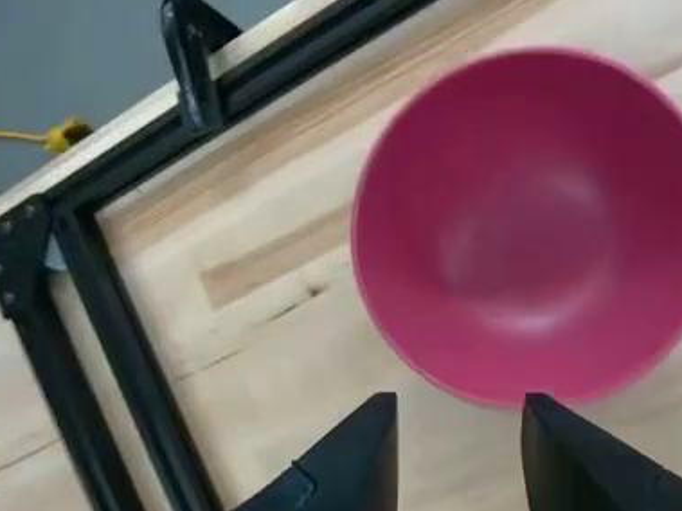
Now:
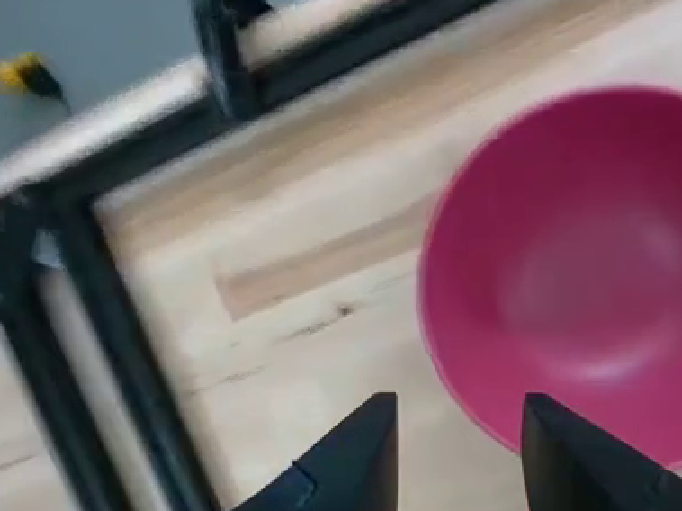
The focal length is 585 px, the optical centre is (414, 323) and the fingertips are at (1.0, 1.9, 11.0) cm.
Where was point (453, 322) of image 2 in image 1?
[394, 291]
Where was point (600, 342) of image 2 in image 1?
[535, 295]
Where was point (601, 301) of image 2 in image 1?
[534, 257]
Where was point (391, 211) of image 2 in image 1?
[346, 198]
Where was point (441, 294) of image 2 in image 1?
[376, 264]
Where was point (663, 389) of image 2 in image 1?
[591, 330]
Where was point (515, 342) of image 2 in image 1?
[458, 302]
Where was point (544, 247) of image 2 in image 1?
[477, 214]
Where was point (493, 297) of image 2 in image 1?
[432, 263]
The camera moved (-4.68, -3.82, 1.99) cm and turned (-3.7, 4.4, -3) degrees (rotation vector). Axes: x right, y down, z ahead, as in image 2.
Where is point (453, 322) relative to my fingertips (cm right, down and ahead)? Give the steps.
Same point in image 1: (394, 291)
Lens distortion: small
Corrected for the turn = (394, 291) rotated by (3.7, -4.4, 3) degrees = (351, 250)
Disparity in x = 351 - 453 = -102 px
Pixels from centre = 351 - 414 = -63 px
Depth = (focal length · move right - pixels from centre · move ahead) / disparity = (585 · (-4.68) - (-63) · 1.99) / (-102) = (-2737.8 - (-125.37)) / (-102) = -2612.43 / (-102) = 25.6 cm
Right of the camera = (x - centre x) · depth / focal length = (453 - 414) · 25.6 / 585 = 1.7 cm
Down from the camera = (y - centre y) · depth / focal length = (322 - 323) · 25.6 / 585 = 0.0 cm
From the fingertips = (right, down, depth) - fingertips = (1.7, 0.0, 25.6) - (1.0, 1.9, 11.0) = (0.7, -1.9, 14.6) cm
Between the fingers? no
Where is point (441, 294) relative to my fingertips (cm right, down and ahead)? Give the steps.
Same point in image 1: (376, 264)
Lens distortion: small
Corrected for the turn = (376, 264) rotated by (3.7, -4.4, 3) degrees = (334, 222)
Disparity in x = 334 - 441 = -107 px
Pixels from centre = 334 - 414 = -80 px
Depth = (focal length · move right - pixels from centre · move ahead) / disparity = (585 · (-4.68) - (-80) · 1.99) / (-107) = (-2737.8 - (-159.2)) / (-107) = -2578.6 / (-107) = 24.1 cm
Right of the camera = (x - centre x) · depth / focal length = (441 - 414) · 24.1 / 585 = 1.1 cm
Down from the camera = (y - centre y) · depth / focal length = (294 - 323) · 24.1 / 585 = -1.2 cm
From the fingertips = (right, down, depth) - fingertips = (1.1, -1.2, 24.1) - (1.0, 1.9, 11.0) = (0.1, -3.1, 13.1) cm
Between the fingers? no
